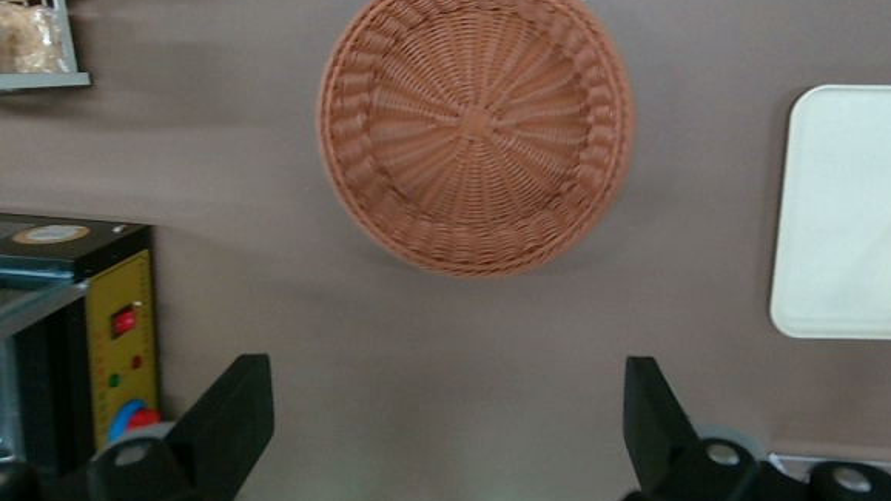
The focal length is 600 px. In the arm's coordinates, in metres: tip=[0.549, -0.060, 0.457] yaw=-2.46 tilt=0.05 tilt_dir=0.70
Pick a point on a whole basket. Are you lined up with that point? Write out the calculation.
Whole basket: pixel (475, 119)
Spot straight below the gripper: (504, 152)
Gap right in the picture: about -0.028 m
Gap up in the picture: about 0.033 m
Picture right, in the arm's axes = (cos(yaw), sin(yaw)) = (cos(-2.46), sin(-2.46)) = (-0.777, -0.630)
Picture up, in the arm's axes = (-sin(yaw), cos(yaw)) = (0.630, -0.777)
Move = gap right * picture right + gap up * picture up = -0.028 * (-0.777, -0.630) + 0.033 * (0.630, -0.777) = (0.043, -0.008) m
New position = tip + move = (0.549, -0.060) + (0.043, -0.008) = (0.592, -0.068) m
Distance to move = sqrt(0.043^2 + (-0.008)^2) = 0.044 m
Lined up (within 0.02 m)? 0.044 >= 0.02, so no
